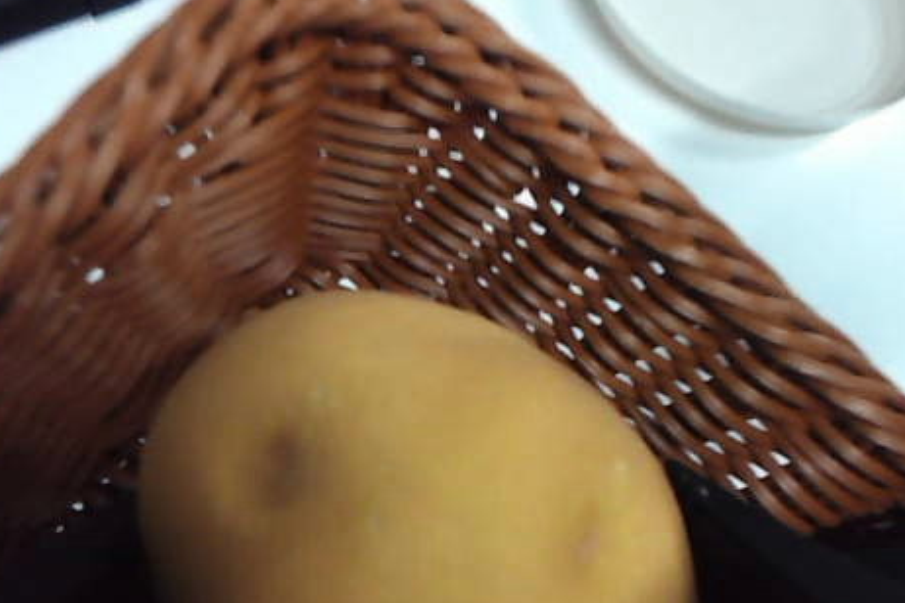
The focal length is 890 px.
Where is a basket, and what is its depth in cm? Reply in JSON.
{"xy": [326, 126], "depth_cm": 20.5}
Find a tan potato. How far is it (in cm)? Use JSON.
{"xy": [418, 549], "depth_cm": 8.7}
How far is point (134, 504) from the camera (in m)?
0.112
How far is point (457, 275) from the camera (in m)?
0.237
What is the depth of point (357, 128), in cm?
20.7
